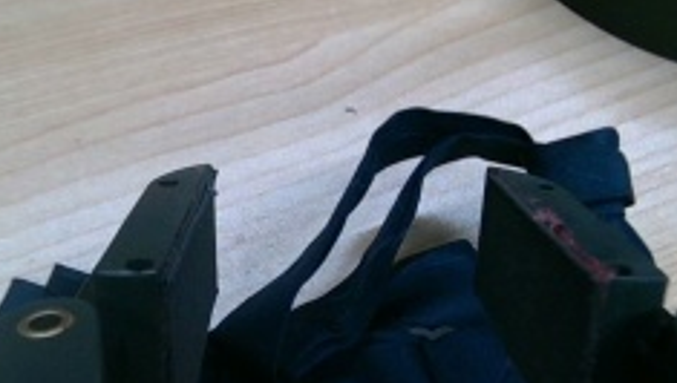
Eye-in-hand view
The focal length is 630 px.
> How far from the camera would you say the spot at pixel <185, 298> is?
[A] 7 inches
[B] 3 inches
B
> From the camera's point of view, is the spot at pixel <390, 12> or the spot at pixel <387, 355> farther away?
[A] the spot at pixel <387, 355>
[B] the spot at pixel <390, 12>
B
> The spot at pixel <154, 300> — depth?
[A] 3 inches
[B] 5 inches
A
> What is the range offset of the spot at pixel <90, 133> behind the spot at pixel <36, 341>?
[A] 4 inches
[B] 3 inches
A
